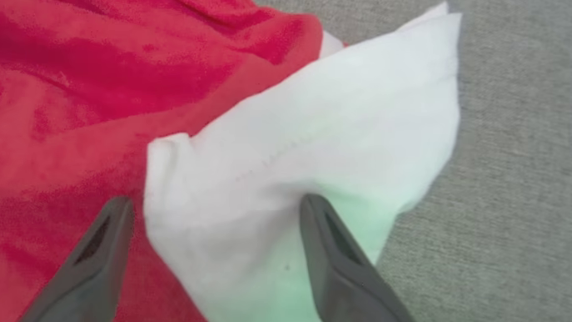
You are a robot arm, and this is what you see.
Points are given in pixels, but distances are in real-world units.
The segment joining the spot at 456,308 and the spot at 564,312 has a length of 35 millimeters.
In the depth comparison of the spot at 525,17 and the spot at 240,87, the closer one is the spot at 240,87.
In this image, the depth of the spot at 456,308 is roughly 143 millimeters.
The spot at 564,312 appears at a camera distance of 148 millimeters.
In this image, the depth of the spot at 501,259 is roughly 150 millimeters.
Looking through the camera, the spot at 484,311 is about 144 millimeters away.
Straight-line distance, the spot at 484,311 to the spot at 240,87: 107 millimeters.
